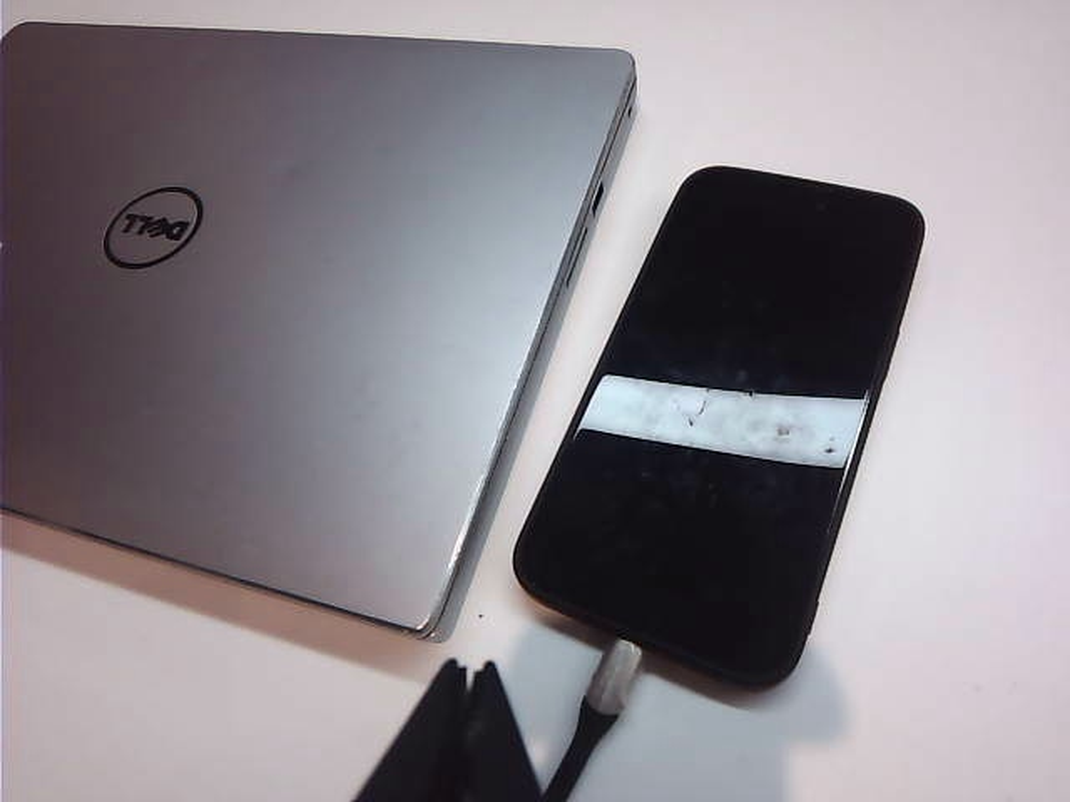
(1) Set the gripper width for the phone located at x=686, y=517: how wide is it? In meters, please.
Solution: 0.080 m
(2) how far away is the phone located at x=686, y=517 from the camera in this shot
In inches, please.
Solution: 8.3 in
